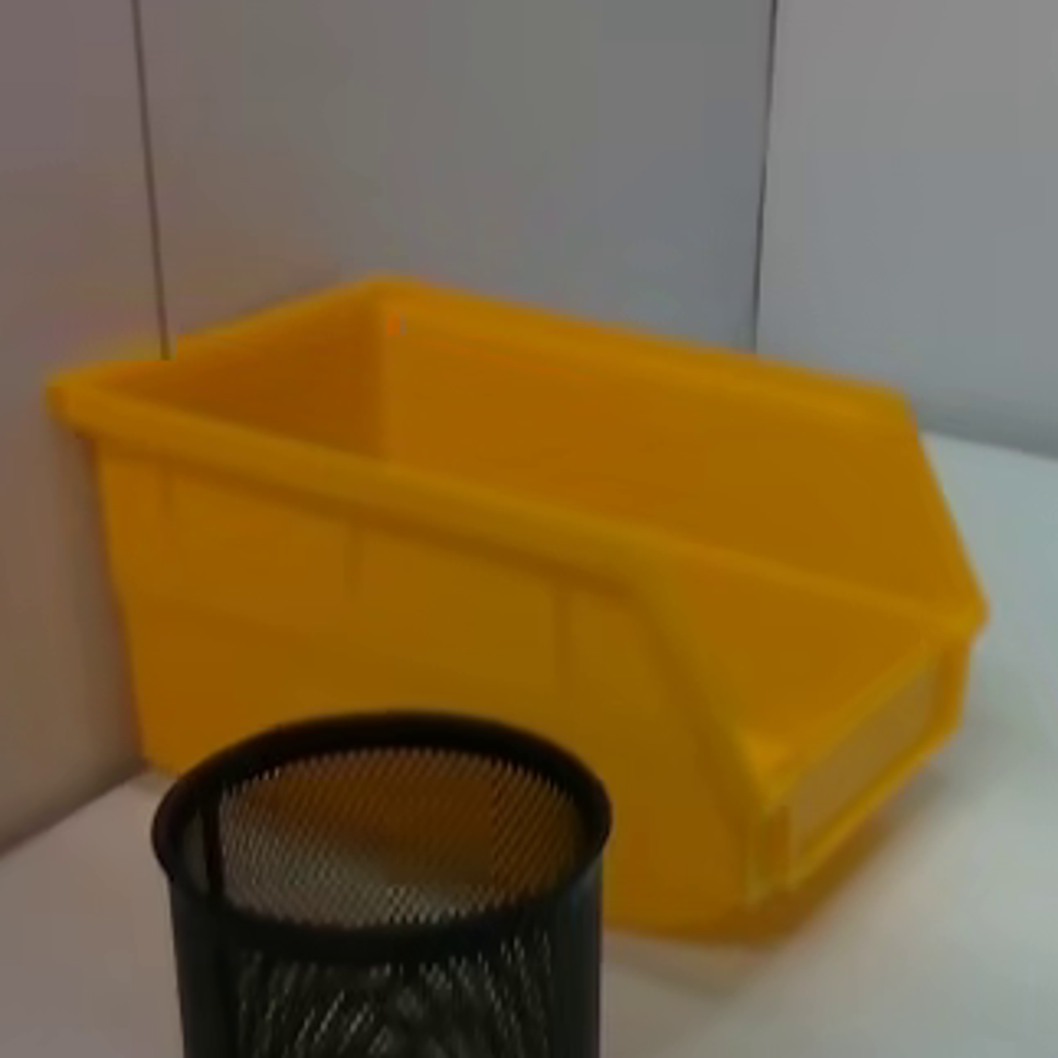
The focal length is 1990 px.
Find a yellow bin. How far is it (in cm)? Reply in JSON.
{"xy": [548, 597], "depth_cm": 47.4}
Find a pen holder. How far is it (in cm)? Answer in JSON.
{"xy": [384, 990], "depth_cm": 33.9}
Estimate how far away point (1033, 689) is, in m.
0.67
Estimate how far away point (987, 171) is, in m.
0.87
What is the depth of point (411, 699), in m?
0.51
